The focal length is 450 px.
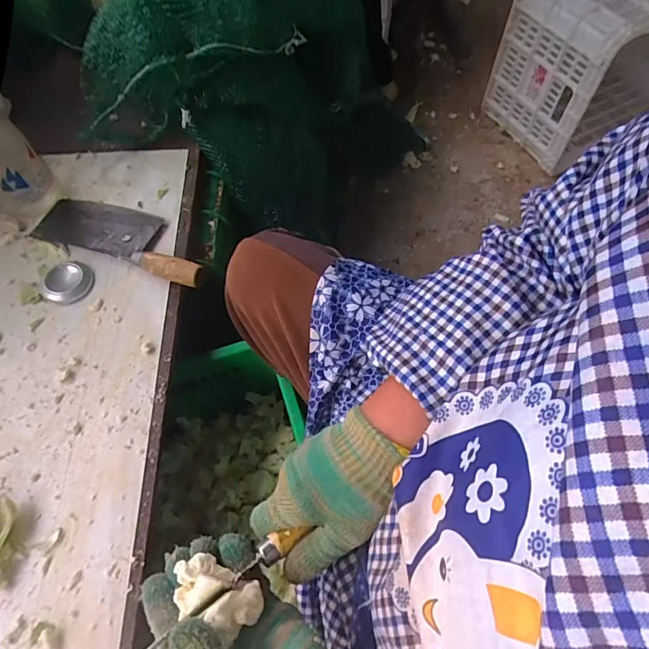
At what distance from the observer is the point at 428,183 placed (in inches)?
48.45

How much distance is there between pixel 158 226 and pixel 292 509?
1.578 feet

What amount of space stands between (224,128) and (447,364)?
22.49 inches

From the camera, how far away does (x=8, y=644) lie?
0.42 meters

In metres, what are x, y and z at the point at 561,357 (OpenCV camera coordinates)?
(0.099, 0.014, 0.188)

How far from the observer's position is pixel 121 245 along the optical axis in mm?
620

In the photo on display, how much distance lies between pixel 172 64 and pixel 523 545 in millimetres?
740

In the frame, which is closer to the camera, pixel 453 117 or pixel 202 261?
pixel 202 261

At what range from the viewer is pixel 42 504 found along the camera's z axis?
473 millimetres

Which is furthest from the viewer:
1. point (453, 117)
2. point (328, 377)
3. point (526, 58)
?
point (453, 117)

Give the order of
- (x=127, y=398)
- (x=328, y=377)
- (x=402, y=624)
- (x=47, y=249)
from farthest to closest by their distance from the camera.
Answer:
(x=47, y=249) → (x=127, y=398) → (x=328, y=377) → (x=402, y=624)

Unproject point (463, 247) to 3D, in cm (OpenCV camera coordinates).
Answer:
(34.2, -19.0, 110.6)

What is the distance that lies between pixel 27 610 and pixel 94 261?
40.6 centimetres

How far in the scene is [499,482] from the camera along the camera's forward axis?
0.18 metres

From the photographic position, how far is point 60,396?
530 millimetres

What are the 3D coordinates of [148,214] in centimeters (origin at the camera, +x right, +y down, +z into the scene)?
(-25.6, -15.9, 65.2)

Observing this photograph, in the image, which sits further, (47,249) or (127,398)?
(47,249)

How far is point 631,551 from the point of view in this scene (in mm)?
119

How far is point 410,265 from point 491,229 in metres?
0.76

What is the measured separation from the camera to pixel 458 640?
18.3 centimetres

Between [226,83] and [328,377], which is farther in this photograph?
[226,83]

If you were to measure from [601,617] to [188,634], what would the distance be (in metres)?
0.22

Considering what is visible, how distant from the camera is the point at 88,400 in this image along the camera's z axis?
52.8cm
